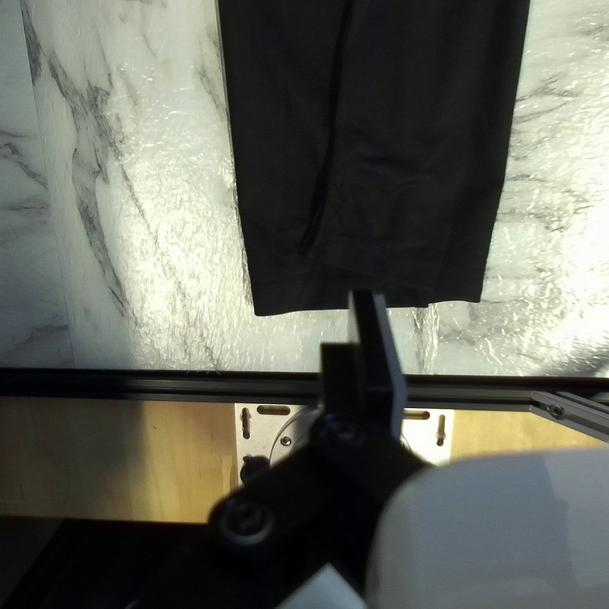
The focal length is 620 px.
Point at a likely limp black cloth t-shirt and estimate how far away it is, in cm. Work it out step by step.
Pixel: (372, 81)
Edges: (234, 157), (506, 157)
Span in the image = 506 - 234 = 272 px
True span ≈ 19.7 cm
Depth = focal length * true span / span in the image = 620 * 19.7 / 272 = 44.9 cm
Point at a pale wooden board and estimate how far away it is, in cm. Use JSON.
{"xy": [109, 459], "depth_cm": 57.4}
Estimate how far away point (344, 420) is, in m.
0.111
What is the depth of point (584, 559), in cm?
6.9
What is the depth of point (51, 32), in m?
0.445
